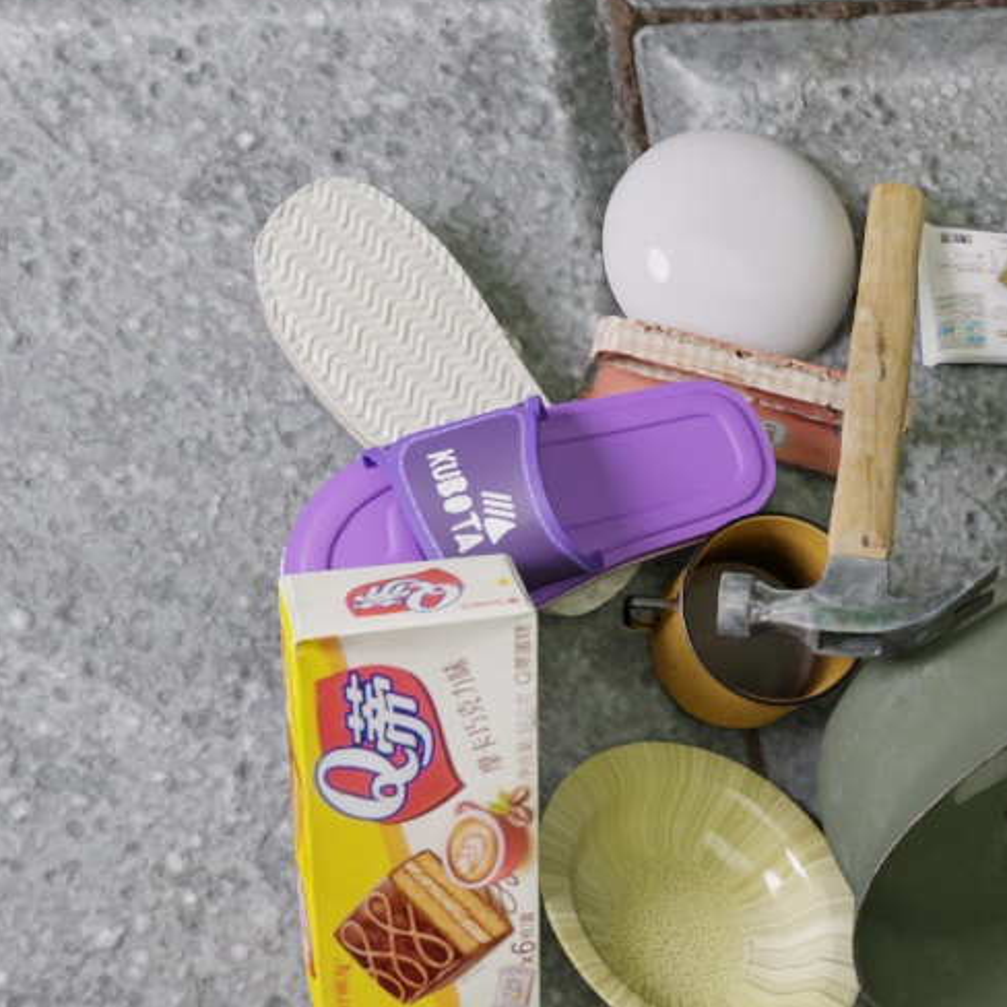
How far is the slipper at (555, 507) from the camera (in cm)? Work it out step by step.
Edge pixels: (281, 573), (763, 432)
Actual size across the line of sight ≈ 24.8 cm
Size in the image = √((763 − 281)² + (573 − 432)²) = 502 px
Focal length ≈ 1890 px
Distance = focal length × actual size ÷ size in the image = 1890 × 24.8 ÷ 502 = 93.4 cm
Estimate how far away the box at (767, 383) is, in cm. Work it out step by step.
Edge pixels: (590, 363), (842, 424)
Actual size across the line of sight ≈ 14.3 cm
Size in the image = √((842 − 590)² + (424 − 363)²) = 259 px
Distance = focal length × actual size ÷ size in the image = 1890 × 14.3 ÷ 259 = 104.4 cm
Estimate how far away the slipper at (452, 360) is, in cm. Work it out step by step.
Edge pixels: (286, 197), (596, 608)
Actual size across the line of sight ≈ 27.2 cm
Size in the image = √((596 − 286)² + (608 − 197)²) = 515 px
Distance = focal length × actual size ÷ size in the image = 1890 × 27.2 ÷ 515 = 99.8 cm
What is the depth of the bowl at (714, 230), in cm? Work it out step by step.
Edge pixels: (602, 244), (857, 244)
Actual size across the line of sight ≈ 14.3 cm
Size in the image = 857 − 602 = 255 px
Distance = focal length × actual size ÷ size in the image = 1890 × 14.3 ÷ 255 = 106.0 cm
